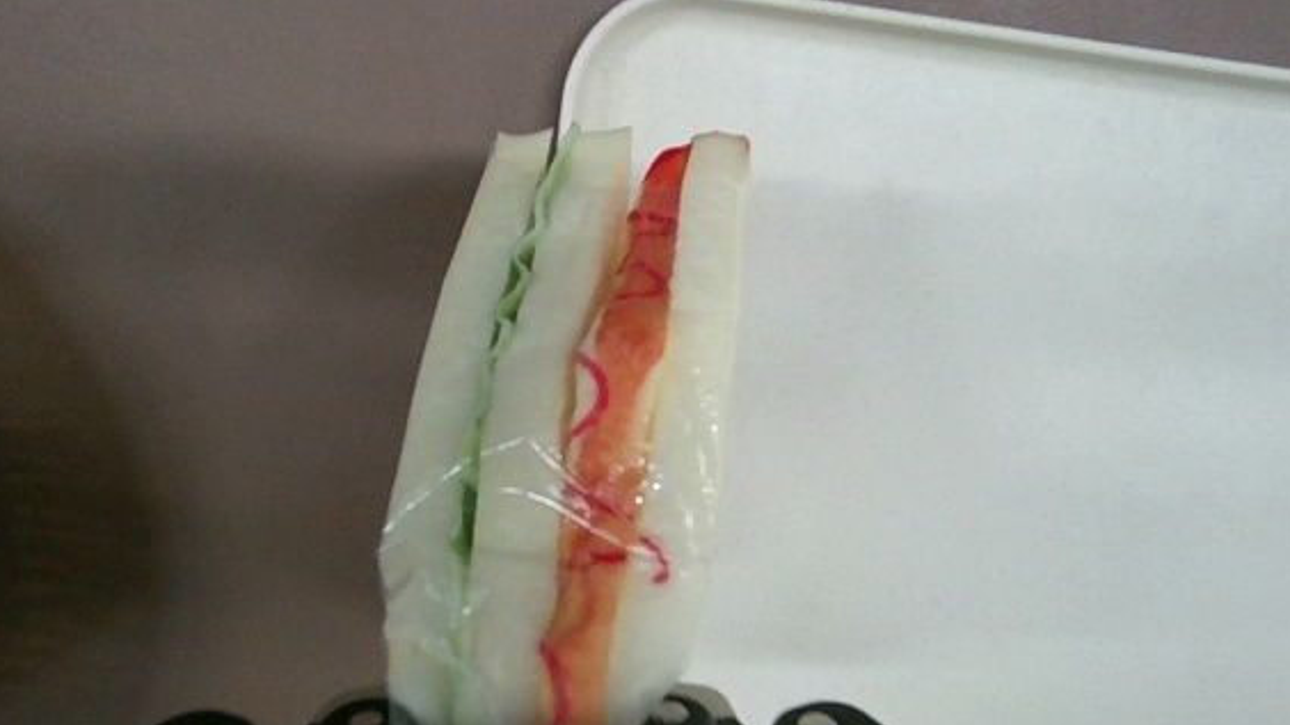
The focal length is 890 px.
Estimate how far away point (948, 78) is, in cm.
24.7
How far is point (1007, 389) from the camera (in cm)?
26.9
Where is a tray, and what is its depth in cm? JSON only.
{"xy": [1048, 504], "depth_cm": 27.9}
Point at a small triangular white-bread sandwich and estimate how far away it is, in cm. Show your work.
Position in the image: (545, 540)
Endpoints: (394, 490), (712, 530)
Size in pixels = sqrt((712 - 394)^2 + (530 - 490)^2) = 321 px
Physical size ≈ 4.9 cm
Depth = focal length * physical size / size in pixels = 890 * 4.9 / 321 = 13.6 cm
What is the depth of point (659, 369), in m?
0.14
